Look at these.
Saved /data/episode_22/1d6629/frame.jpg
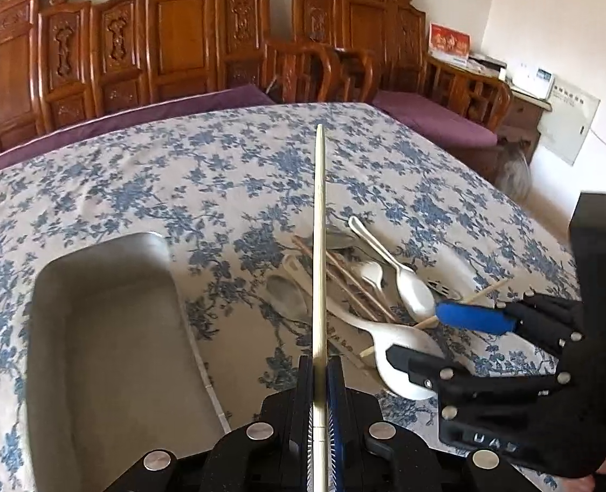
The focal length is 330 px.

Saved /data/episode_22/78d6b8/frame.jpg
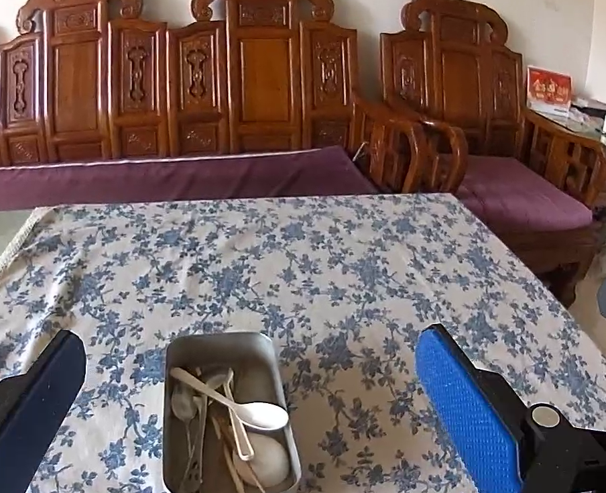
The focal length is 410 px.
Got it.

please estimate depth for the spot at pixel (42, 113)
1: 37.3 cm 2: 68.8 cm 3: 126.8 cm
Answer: 3
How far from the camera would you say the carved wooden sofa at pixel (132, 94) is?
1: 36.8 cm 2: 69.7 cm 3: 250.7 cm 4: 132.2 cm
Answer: 4
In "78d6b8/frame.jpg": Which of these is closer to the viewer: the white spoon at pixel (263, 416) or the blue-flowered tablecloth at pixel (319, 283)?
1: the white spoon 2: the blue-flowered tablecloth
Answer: 1
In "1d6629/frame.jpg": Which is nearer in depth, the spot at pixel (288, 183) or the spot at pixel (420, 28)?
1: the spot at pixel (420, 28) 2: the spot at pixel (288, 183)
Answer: 2
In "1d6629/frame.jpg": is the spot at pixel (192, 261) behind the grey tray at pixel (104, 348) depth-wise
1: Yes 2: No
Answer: 1
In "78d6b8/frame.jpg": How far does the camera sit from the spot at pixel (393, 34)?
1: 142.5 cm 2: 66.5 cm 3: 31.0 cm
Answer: 1
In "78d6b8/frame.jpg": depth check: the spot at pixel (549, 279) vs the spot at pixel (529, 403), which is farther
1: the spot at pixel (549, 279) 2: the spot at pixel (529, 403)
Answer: 1
